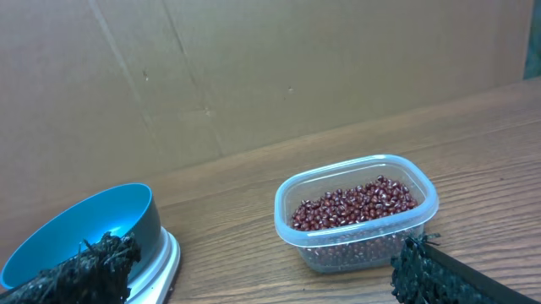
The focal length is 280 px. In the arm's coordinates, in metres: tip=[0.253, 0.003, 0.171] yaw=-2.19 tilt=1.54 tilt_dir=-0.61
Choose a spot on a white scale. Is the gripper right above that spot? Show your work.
White scale: pixel (149, 285)
Going straight down, the gripper lands: below the picture
Error right in the picture ≈ -0.191 m
Error up in the picture ≈ 0.142 m
Picture right, in the arm's axes = (cos(yaw), sin(yaw)) = (cos(-2.19), sin(-2.19)) = (-0.580, -0.814)
Picture up, in the arm's axes = (-sin(yaw), cos(yaw)) = (0.814, -0.580)
Move = error right × picture right + error up × picture up = -0.191 × (-0.580, -0.814) + 0.142 × (0.814, -0.580) = (0.226, 0.073) m
New position = tip + move = (0.253, 0.003) + (0.226, 0.073) = (0.479, 0.076) m
Length of the move = √(0.226² + 0.073²) = 0.237 m
Lined up (within 0.02 m)? 0.237 ≥ 0.02, so no
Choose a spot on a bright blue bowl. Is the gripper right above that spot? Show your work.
Bright blue bowl: pixel (119, 211)
Going straight down, the gripper lands: below the picture
Error right in the picture ≈ -0.268 m
Error up in the picture ≈ 0.254 m
Picture right, in the arm's axes = (cos(yaw), sin(yaw)) = (cos(-2.19), sin(-2.19)) = (-0.580, -0.814)
Picture up, in the arm's axes = (-sin(yaw), cos(yaw)) = (0.814, -0.580)
Move = error right × picture right + error up × picture up = -0.268 × (-0.580, -0.814) + 0.254 × (0.814, -0.580) = (0.362, 0.071) m
New position = tip + move = (0.253, 0.003) + (0.362, 0.071) = (0.615, 0.074) m
Length of the move = √(0.362² + 0.071²) = 0.369 m
Lined up (within 0.02 m)? 0.369 ≥ 0.02, so no
